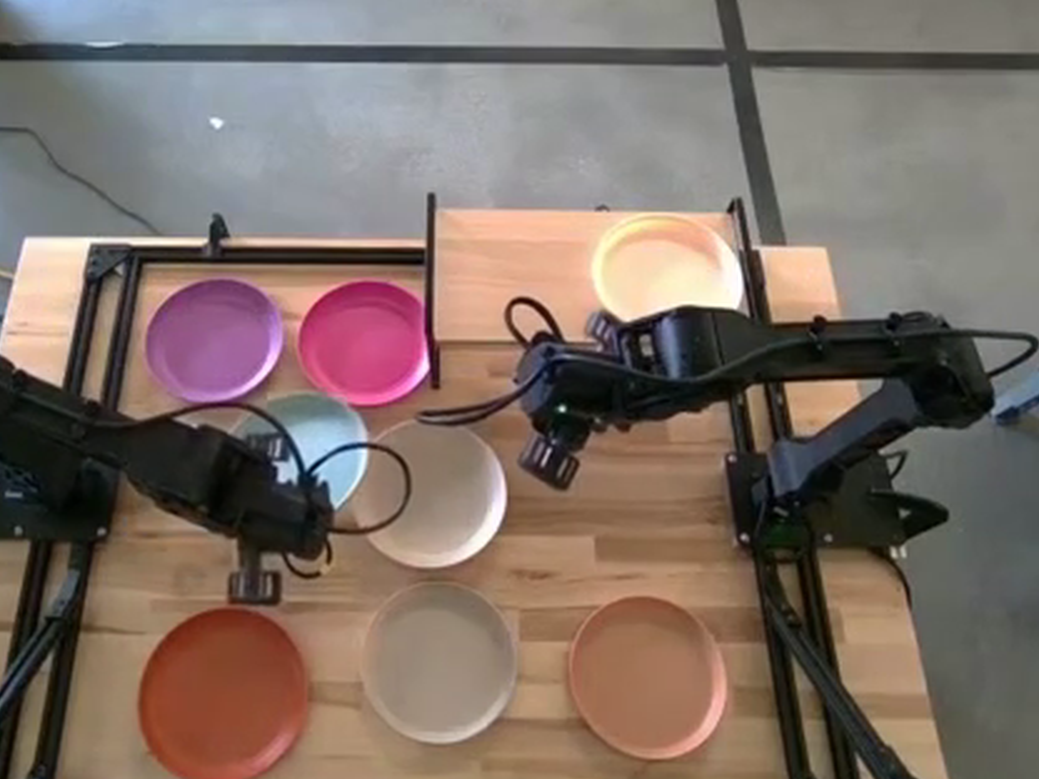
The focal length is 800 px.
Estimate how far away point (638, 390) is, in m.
0.64
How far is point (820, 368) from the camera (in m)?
0.62
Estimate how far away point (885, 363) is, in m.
0.62
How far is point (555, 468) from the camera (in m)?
0.76
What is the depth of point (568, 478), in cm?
76.2
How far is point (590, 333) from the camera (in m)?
0.79
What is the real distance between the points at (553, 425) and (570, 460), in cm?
3.8
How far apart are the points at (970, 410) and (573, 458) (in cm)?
32.9
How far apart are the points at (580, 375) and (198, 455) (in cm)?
32.4
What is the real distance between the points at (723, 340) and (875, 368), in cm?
12.6
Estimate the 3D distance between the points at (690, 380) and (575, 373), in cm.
8.7
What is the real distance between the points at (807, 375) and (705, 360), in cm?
9.6
